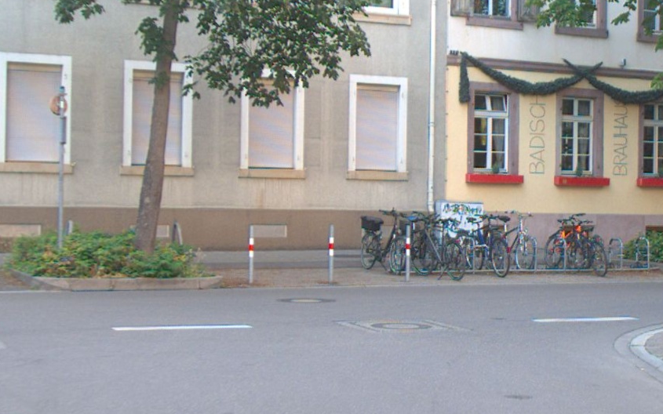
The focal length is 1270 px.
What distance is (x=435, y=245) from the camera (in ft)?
78.5

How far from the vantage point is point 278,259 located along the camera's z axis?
86.5 feet

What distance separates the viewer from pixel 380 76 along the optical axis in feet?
95.6

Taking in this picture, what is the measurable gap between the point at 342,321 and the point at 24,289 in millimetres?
7021

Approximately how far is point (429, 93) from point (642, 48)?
622 cm

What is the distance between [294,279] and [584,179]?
1081 centimetres

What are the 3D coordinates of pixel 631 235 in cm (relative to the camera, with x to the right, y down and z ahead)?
(759, 71, 3164)

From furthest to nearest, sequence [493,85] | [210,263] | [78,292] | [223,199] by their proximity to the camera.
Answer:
1. [493,85]
2. [223,199]
3. [210,263]
4. [78,292]

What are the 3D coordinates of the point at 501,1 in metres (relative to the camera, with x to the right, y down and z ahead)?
(4.19, -4.84, 30.96)

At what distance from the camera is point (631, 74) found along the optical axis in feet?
104

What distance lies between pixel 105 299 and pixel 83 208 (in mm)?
8843

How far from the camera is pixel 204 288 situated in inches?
823

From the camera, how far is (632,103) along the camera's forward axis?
103ft

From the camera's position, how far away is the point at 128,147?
27081 mm

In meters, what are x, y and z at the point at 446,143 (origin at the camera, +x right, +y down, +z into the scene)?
(2.70, -1.44, 29.74)

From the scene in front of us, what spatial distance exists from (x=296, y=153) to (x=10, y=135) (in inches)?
238

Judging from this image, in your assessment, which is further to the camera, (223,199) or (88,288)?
(223,199)

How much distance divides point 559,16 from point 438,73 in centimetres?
360

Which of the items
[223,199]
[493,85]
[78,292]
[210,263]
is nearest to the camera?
[78,292]

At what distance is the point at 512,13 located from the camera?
30583 mm

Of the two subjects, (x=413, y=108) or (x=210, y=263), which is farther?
(x=413, y=108)

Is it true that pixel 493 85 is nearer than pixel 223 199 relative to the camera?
No

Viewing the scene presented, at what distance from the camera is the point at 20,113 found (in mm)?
26492
